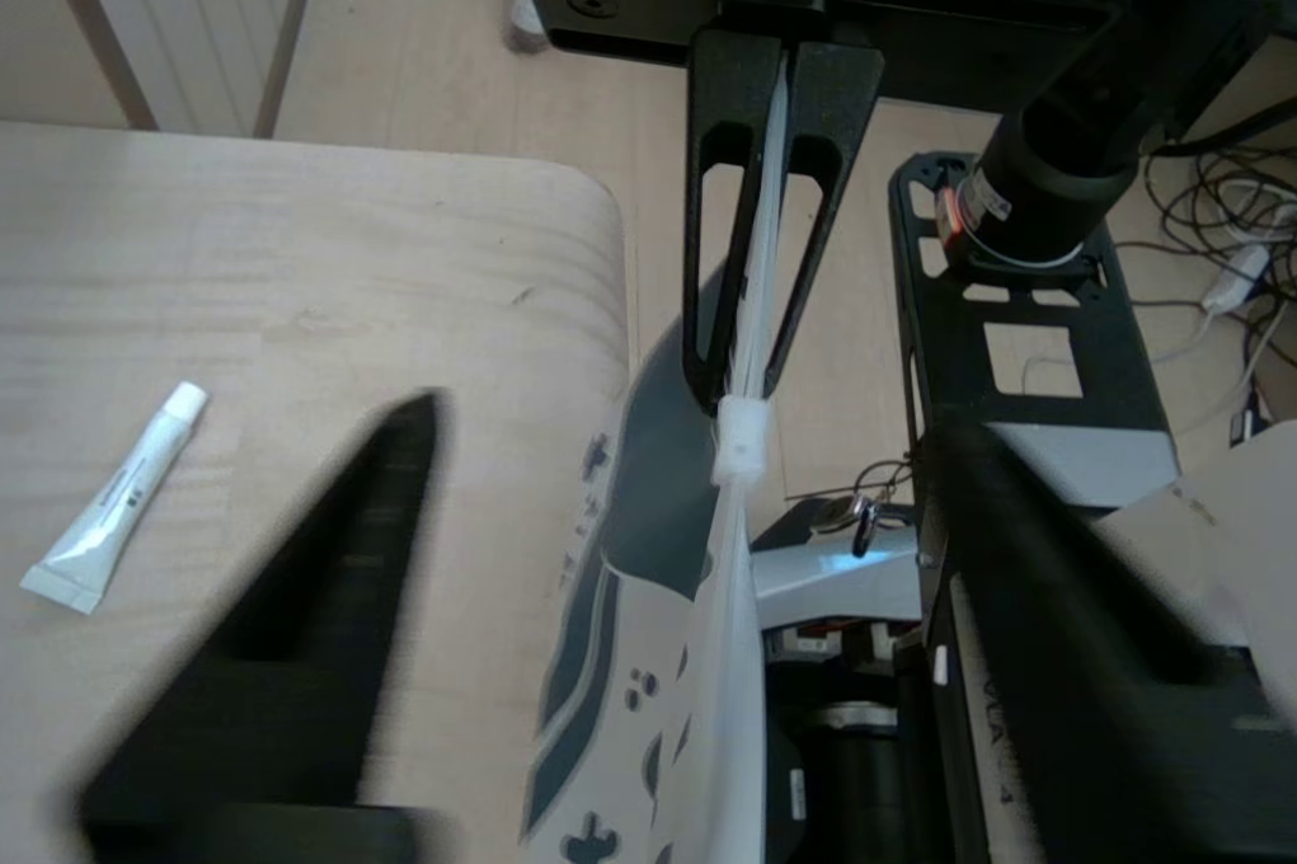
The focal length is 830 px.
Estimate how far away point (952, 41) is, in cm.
16.9
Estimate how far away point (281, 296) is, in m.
0.292
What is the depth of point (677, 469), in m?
0.166
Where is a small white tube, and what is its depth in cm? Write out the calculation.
Pixel: (114, 497)
Edge pixels: (52, 600), (199, 417)
Apparent size = √((199 − 52)² + (600 − 417)²) = 235 px
Physical size ≈ 6.7 cm
Depth = focal length × physical size ÷ apparent size = 830 × 6.7 ÷ 235 = 23.7 cm
